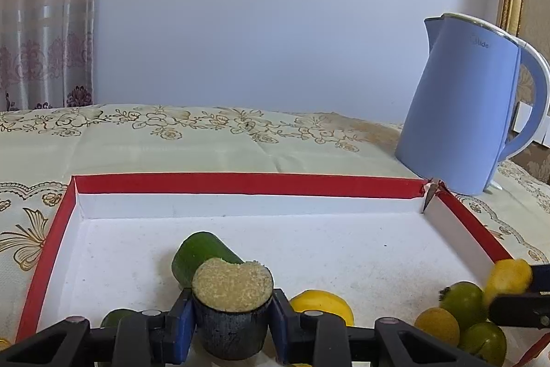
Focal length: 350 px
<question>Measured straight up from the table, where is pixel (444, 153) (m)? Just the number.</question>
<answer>0.040</answer>
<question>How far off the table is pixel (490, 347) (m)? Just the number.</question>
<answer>0.031</answer>
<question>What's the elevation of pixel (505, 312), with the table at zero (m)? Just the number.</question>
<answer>0.045</answer>
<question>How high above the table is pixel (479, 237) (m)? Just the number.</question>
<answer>0.029</answer>
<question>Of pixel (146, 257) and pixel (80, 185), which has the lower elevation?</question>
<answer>pixel (146, 257)</answer>
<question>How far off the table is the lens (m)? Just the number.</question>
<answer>0.150</answer>
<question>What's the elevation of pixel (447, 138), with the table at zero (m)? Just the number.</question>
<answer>0.059</answer>
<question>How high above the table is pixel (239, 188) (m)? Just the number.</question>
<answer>0.026</answer>
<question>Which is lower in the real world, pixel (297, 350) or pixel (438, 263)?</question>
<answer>pixel (438, 263)</answer>
